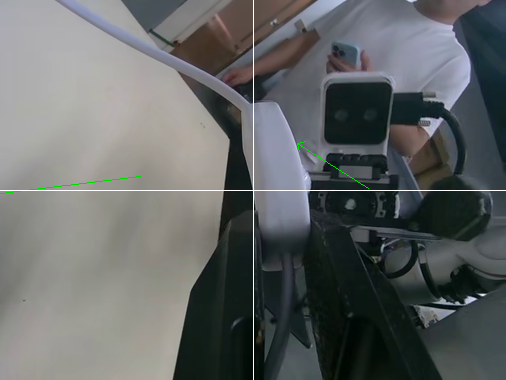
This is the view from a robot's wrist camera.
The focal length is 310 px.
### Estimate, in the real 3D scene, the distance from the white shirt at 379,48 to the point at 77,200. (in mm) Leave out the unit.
894

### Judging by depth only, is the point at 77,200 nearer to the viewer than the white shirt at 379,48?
Yes.

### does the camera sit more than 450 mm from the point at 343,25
Yes.

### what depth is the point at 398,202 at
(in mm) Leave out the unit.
193

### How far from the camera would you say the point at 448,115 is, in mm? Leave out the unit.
206

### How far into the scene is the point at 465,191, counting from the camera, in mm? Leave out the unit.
158

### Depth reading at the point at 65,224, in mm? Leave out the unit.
243

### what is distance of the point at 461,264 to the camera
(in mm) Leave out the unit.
292

